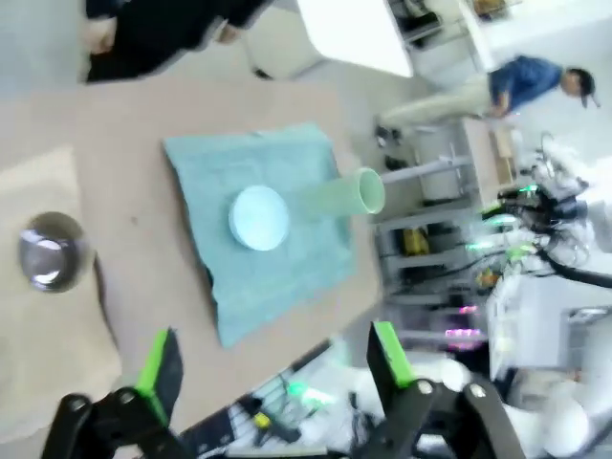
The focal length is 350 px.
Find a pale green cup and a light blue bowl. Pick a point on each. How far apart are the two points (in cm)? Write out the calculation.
Pale green cup: pixel (356, 193), depth ≈ 62.2 cm
Light blue bowl: pixel (258, 212), depth ≈ 59.7 cm
Gap in the image plane ≈ 17.8 cm
Depth gap = 62.2 - 59.7 = 2.5 cm
Distance = sqrt(gap in the image plane^2 + depth gap^2) = sqrt(17.8^2 + 2.5^2) = 18.0 cm
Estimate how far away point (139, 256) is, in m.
0.50
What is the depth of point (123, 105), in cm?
49.9
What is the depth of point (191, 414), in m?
0.52
